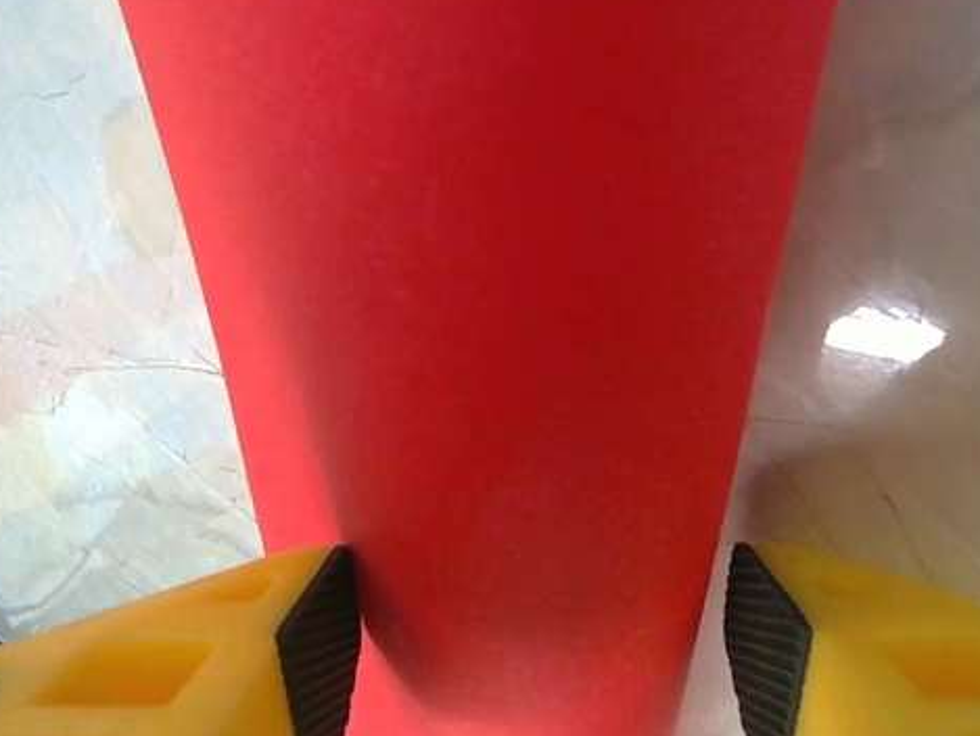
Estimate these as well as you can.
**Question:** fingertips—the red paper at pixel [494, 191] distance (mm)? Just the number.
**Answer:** 49

